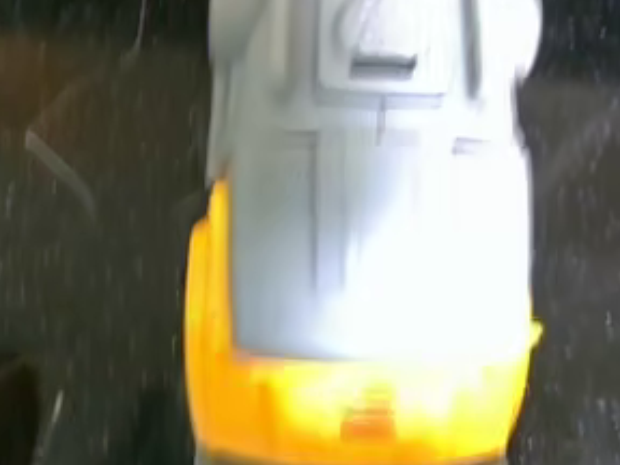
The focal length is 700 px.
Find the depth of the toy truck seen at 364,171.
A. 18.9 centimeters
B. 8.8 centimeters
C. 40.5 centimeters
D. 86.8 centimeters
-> B
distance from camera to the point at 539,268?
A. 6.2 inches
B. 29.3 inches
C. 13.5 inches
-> A
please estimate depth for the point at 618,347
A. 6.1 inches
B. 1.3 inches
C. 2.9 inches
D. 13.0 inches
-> A
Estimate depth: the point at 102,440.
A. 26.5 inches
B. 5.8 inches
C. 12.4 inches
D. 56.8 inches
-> B
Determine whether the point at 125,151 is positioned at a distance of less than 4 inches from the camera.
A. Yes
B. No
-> B
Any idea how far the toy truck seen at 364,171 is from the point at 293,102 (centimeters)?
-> 1.3 centimeters
